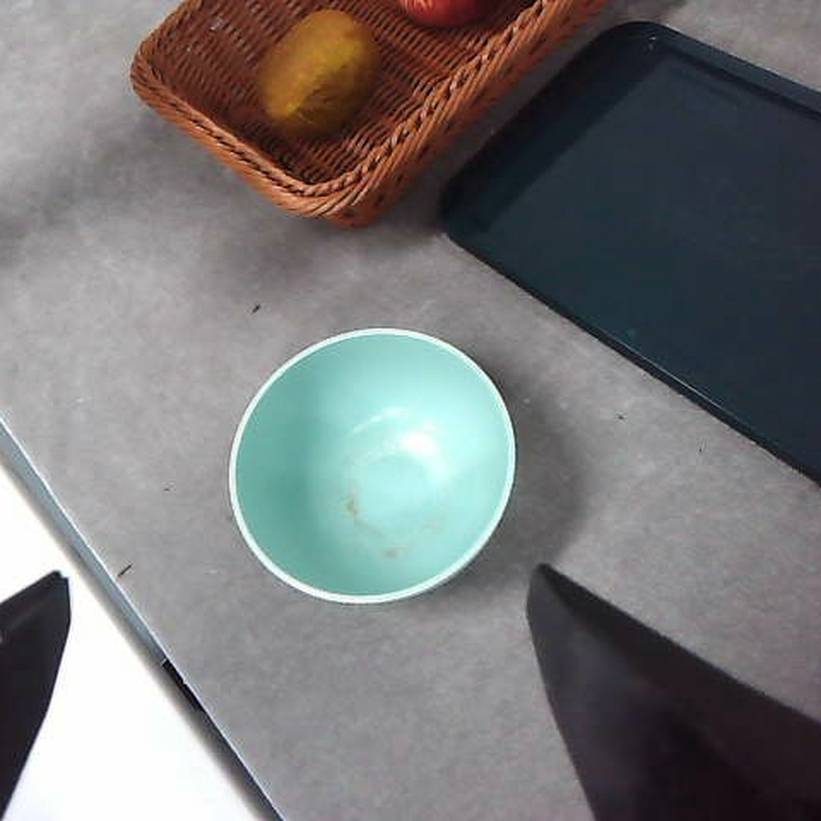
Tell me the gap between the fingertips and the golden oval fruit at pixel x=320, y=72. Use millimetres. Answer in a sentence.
The golden oval fruit at pixel x=320, y=72 sits 357 mm from the gripper's fingertips.
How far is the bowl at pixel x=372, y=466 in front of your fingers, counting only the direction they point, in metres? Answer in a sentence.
In the pointing direction, the distance still to close between the jaws and the bowl at pixel x=372, y=466 is 0.230 m.
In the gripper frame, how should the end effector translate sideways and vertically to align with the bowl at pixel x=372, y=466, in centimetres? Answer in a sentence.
It's 3.5 cm right and 8.8 cm down in the gripper's frame.
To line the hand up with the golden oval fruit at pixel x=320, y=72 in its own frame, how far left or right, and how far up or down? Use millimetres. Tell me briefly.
Move the gripper 11 mm right and 90 mm up.
